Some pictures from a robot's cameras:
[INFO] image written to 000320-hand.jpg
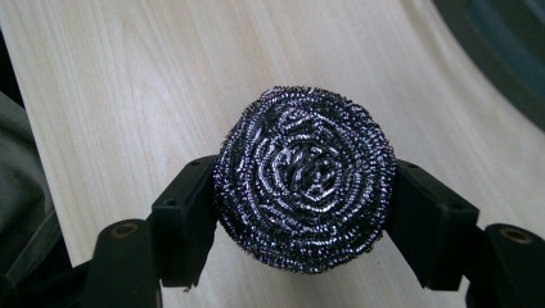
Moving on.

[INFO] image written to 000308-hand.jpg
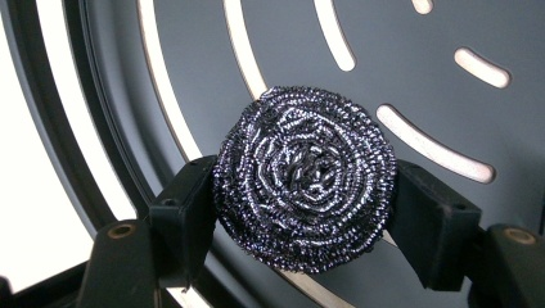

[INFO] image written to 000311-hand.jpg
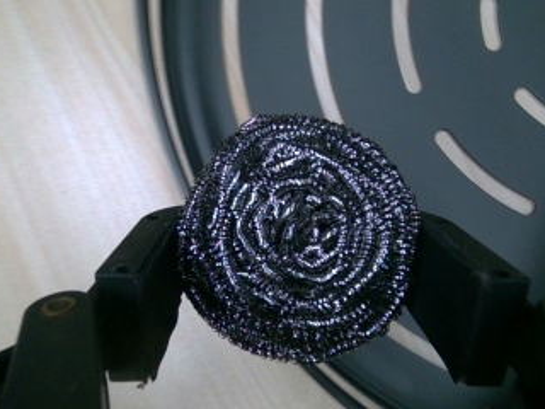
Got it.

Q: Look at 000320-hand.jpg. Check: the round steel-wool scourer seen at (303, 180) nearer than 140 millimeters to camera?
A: yes
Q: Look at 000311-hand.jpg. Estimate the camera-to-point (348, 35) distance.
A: 173 millimeters
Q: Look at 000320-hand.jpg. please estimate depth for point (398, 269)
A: 139 millimeters
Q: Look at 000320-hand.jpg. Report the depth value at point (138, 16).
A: 159 millimeters
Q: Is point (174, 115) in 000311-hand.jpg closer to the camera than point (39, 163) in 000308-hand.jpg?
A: no
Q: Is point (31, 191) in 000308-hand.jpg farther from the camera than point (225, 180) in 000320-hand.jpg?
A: yes
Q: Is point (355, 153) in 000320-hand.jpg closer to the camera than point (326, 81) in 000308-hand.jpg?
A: yes
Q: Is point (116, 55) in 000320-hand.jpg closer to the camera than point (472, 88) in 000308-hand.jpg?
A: no
